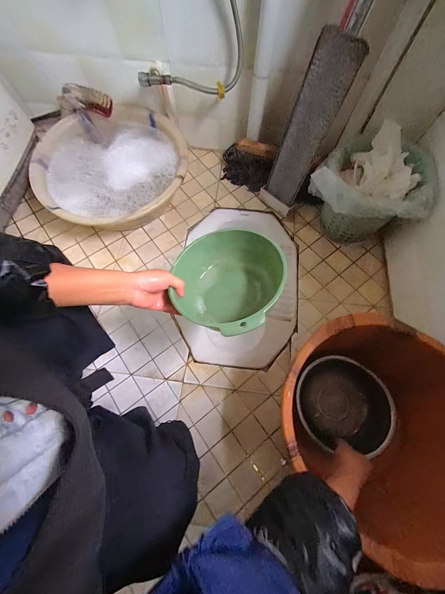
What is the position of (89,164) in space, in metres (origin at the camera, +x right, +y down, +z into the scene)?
(-0.441, -0.438, 0.755)

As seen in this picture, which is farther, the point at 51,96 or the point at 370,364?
the point at 51,96

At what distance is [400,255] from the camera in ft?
2.236

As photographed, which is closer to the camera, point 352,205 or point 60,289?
point 60,289

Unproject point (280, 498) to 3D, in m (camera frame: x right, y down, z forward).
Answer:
(0.073, 0.253, 0.287)

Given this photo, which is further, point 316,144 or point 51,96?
point 51,96

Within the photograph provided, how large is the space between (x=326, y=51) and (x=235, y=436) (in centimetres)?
92.2

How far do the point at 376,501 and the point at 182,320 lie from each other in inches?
23.64

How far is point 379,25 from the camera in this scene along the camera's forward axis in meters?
0.578

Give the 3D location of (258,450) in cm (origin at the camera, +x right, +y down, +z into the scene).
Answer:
(9.2, 39.1, 58.2)

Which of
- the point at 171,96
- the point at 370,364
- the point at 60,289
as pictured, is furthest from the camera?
the point at 171,96

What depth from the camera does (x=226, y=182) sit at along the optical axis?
88.8cm

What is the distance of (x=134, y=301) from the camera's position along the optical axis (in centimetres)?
35.7

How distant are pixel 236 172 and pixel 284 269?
652 millimetres

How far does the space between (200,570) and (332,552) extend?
0.151 meters

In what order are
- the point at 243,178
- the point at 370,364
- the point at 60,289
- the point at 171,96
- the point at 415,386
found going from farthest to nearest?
the point at 243,178 > the point at 171,96 > the point at 370,364 > the point at 415,386 > the point at 60,289

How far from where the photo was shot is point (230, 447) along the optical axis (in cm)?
58.2

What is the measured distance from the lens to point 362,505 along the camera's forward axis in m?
0.471

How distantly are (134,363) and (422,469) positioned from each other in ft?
2.311

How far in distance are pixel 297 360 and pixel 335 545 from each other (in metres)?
0.245

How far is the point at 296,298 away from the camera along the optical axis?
2.403 ft

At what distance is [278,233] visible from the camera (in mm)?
822

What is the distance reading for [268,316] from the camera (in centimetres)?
72.5
